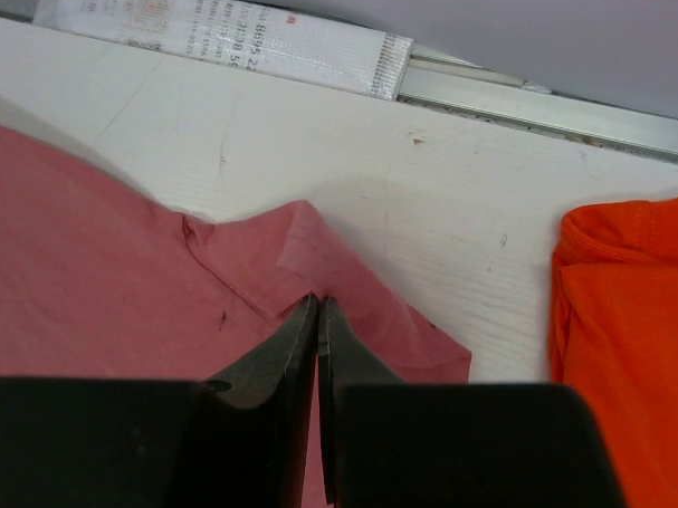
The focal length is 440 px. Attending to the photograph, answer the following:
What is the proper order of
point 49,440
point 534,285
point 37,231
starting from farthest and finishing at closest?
point 37,231, point 534,285, point 49,440

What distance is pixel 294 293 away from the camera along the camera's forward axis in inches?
10.52

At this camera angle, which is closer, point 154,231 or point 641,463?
point 641,463

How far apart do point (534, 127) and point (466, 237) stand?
9.2 cm

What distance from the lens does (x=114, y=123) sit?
1.079 ft

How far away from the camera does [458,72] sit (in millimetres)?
297

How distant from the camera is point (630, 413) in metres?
0.21

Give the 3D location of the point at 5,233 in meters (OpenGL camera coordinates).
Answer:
(-0.263, 0.016, -0.339)

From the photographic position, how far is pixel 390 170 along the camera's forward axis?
0.28 metres

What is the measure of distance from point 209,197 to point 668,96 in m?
0.29

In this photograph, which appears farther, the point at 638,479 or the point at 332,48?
the point at 332,48

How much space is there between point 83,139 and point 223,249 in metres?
0.16

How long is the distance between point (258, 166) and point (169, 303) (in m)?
0.11

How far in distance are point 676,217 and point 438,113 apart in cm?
14.2

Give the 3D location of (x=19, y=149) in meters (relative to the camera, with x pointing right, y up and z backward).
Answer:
(-0.253, 0.083, -0.342)

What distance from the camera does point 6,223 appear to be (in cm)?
34.0

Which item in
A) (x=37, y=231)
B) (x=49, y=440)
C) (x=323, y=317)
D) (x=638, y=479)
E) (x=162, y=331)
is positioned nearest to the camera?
(x=49, y=440)

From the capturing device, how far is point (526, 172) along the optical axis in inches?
10.28

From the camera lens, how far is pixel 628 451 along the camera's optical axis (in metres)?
0.21

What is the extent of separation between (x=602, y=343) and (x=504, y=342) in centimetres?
5.2

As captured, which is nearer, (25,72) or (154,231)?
(154,231)

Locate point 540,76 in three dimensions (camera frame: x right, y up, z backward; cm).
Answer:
(12.9, 11.4, -28.0)

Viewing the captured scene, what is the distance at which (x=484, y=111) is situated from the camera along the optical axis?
290 millimetres
